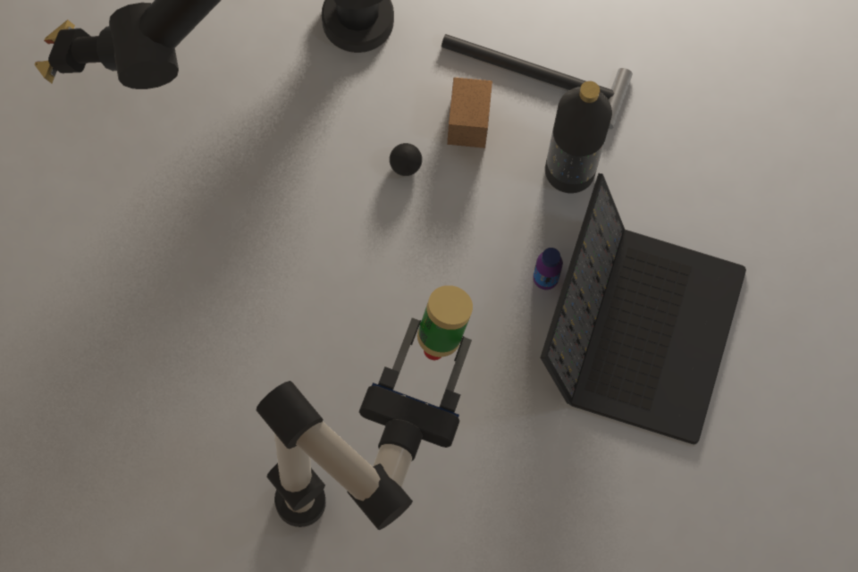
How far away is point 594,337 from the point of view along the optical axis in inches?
111.16

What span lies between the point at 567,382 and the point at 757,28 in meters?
0.776

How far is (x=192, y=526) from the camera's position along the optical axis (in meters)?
2.713

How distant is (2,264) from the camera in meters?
2.857

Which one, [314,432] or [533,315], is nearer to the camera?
[314,432]

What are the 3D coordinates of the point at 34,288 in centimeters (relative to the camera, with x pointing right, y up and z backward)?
(-65.9, -0.4, -284.4)

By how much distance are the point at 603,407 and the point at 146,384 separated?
751mm

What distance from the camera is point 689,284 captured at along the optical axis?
112.55 inches

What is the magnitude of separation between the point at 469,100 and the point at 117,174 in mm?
616

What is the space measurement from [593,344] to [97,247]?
84.8cm

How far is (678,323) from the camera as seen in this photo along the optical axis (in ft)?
9.302

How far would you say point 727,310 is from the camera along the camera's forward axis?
2.845 m

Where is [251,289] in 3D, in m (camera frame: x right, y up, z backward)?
(-0.297, -0.005, -2.852)

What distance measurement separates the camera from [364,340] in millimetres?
2825

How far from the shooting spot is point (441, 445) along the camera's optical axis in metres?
2.382

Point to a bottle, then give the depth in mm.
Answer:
(548,269), 2785 mm

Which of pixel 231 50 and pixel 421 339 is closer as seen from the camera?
pixel 421 339
